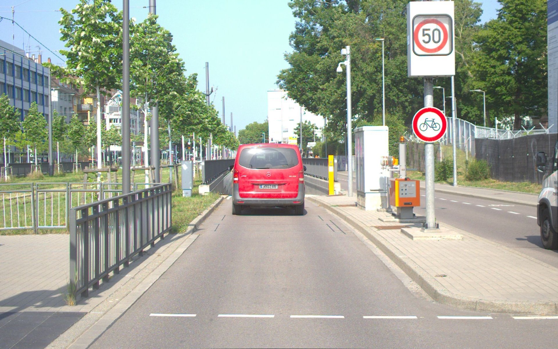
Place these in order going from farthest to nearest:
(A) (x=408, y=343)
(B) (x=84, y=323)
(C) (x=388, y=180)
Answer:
(C) (x=388, y=180) > (B) (x=84, y=323) > (A) (x=408, y=343)

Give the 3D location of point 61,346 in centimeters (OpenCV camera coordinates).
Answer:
(-169, 136, 779)

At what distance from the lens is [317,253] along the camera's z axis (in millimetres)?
15489

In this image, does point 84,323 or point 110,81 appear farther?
point 110,81

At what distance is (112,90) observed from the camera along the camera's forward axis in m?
22.1

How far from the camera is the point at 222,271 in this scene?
511 inches

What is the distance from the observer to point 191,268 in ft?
43.6

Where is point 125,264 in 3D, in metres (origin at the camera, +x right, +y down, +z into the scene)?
(-1.87, 1.15, 12.28)

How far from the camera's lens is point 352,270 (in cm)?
1320

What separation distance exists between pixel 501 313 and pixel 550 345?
4.84 ft

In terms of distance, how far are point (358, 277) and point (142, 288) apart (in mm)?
2891

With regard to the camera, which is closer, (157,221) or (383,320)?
(383,320)

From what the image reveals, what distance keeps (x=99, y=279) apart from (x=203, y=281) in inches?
67.7

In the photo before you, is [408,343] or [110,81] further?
[110,81]

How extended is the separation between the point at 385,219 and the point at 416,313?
39.3ft

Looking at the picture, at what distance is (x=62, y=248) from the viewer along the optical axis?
15.7m

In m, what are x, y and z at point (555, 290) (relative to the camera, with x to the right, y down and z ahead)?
(2.93, 1.25, 10.49)

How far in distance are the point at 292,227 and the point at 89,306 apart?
1147cm

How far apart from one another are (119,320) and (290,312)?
1747 mm

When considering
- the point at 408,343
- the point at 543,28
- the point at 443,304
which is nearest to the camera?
the point at 408,343

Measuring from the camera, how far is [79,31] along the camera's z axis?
22.0 meters

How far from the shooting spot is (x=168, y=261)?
45.6 ft

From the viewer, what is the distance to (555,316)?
940cm
